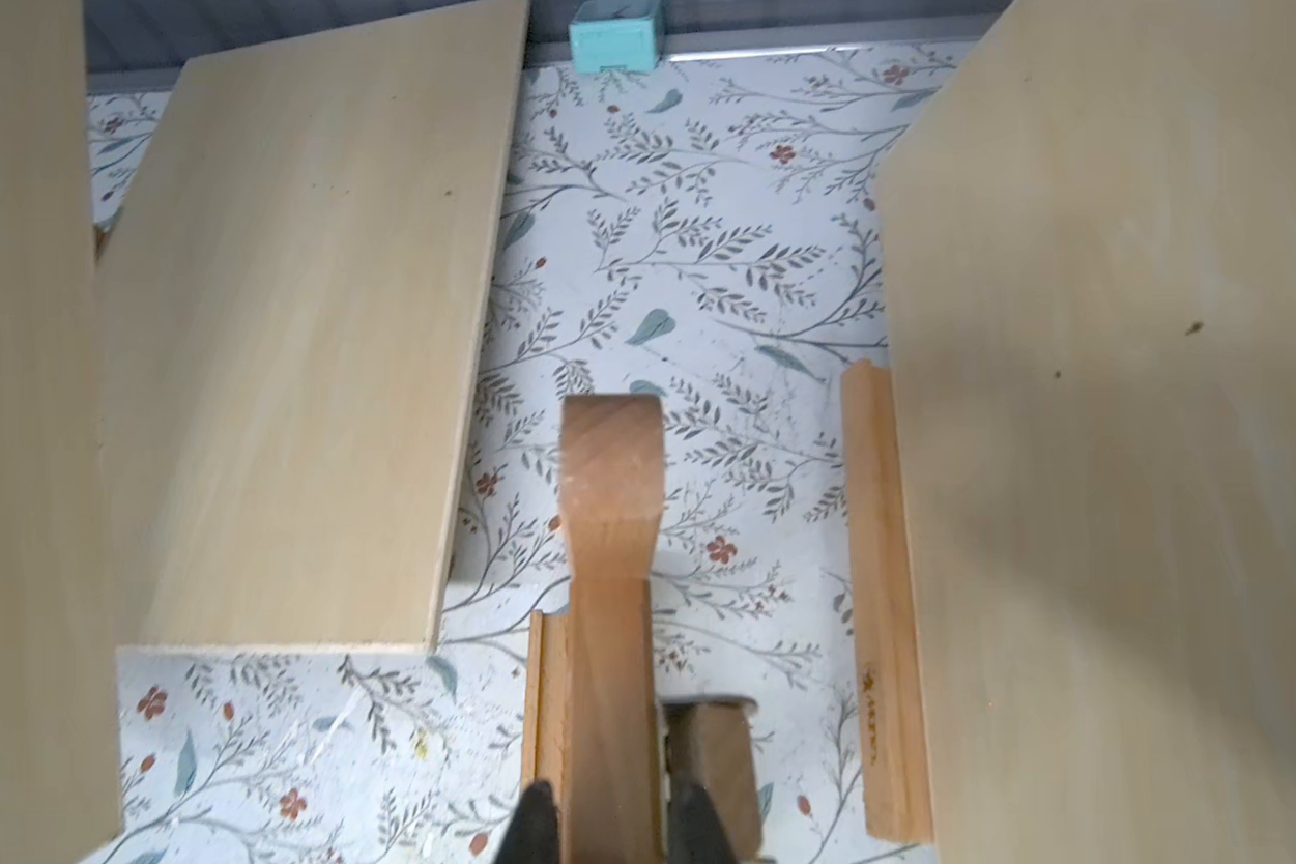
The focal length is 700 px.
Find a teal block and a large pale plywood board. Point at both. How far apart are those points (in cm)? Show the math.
Teal block: at (616, 24), depth ≈ 46.7 cm
Large pale plywood board: at (292, 279), depth ≈ 42.7 cm
Difference across the image ≈ 25.9 cm
Depth difference = 46.7 - 42.7 = 4.0 cm
Total distance = √(difference across the image² + depth difference²) = √(25.9² + 4.0²) = 26.2 cm
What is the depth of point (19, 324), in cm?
27.5
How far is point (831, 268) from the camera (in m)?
0.413
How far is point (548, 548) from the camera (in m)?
0.385
